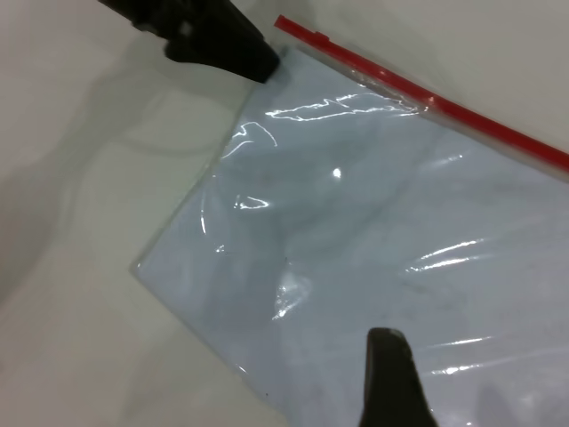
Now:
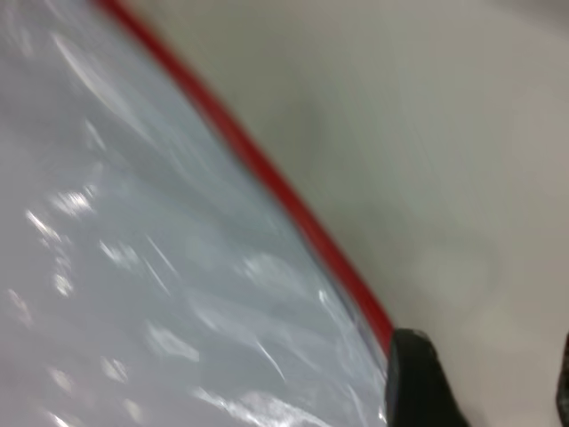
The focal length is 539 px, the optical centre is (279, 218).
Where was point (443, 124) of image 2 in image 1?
out of view
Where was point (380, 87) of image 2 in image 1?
out of view
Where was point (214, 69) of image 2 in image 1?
out of view
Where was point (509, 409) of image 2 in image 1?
out of view
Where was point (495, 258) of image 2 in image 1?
out of view
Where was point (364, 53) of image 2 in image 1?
out of view
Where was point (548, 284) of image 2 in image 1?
out of view
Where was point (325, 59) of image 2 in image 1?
out of view
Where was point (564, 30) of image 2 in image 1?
out of view
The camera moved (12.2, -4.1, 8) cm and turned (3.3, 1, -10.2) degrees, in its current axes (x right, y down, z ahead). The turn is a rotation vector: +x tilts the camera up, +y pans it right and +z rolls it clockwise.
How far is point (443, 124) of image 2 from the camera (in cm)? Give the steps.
In image 1: out of view, so can't triangulate
Estimated depth ~ 26.8 cm
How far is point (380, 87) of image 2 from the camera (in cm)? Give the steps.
In image 1: out of view, so can't triangulate
Estimated depth ~ 28.7 cm
